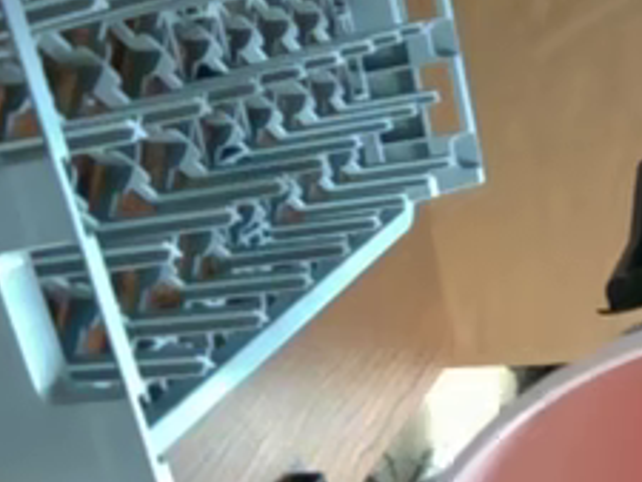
Say the depth of the spot at column 380, row 460. In inches, please.
Answer:
Approximately 30.8 inches
Please determine how far apart the spot at column 360, row 472 and the spot at column 574, row 126 are. In inches, please.
Answer:
Approximately 14.7 inches
Distance of the spot at column 349, row 266 from the lens in inches?
Answer:
Approximately 26.0 inches
How much distance lies between the spot at column 212, row 414 and the spot at column 275, row 249, point to point in inches?
Answer:
Approximately 4.5 inches
Estimate the distance between the camera and the spot at column 574, row 126. In inches, please.
Answer:
Approximately 33.5 inches
